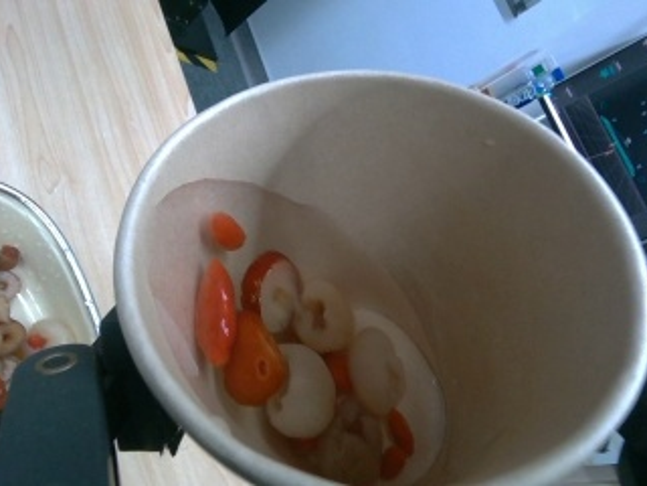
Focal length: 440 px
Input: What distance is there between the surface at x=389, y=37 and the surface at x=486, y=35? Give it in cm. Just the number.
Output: 31.1
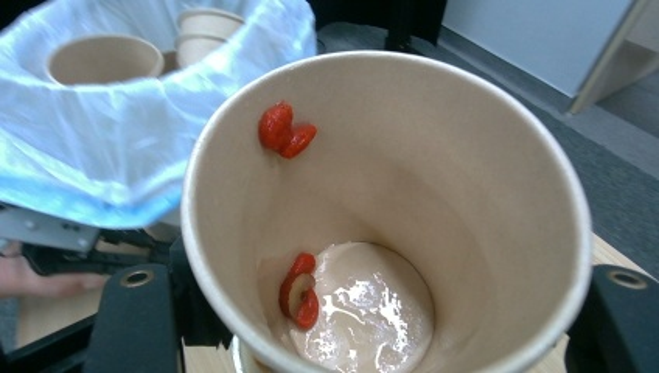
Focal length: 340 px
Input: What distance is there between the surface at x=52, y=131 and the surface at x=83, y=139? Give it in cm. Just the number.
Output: 2.2
